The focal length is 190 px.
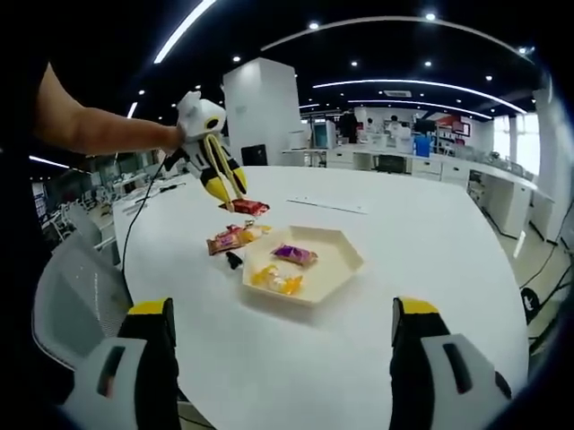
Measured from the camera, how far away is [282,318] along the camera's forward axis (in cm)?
24.0

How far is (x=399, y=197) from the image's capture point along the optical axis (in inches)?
24.04

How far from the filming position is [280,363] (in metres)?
0.174

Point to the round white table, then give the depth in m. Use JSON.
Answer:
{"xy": [430, 233], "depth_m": 0.371}

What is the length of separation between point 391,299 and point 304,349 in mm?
151

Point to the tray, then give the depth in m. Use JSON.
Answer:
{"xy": [336, 265], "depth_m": 0.327}

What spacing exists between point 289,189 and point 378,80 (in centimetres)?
490.1

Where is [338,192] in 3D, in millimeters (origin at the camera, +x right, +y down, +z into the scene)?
(216, -99, 722)

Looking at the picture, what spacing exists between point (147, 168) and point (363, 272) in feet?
20.921

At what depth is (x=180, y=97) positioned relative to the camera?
3771mm

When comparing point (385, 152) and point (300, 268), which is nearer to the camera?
point (300, 268)

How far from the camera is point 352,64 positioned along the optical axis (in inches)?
110.29

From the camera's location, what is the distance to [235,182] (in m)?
0.323

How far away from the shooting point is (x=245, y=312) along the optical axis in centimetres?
25.4

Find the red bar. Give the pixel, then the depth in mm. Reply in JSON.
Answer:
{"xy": [247, 208], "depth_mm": 295}

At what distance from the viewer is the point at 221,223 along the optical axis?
1.835ft

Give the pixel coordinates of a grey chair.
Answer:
(67, 305)

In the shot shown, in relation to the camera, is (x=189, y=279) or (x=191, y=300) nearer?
(x=191, y=300)

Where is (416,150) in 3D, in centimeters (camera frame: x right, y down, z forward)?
(166.5, -84.4, 183.4)

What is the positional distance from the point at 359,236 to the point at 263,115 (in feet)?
9.712

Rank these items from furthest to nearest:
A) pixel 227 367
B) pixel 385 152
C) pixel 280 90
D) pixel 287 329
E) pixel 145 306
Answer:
pixel 280 90
pixel 385 152
pixel 287 329
pixel 227 367
pixel 145 306
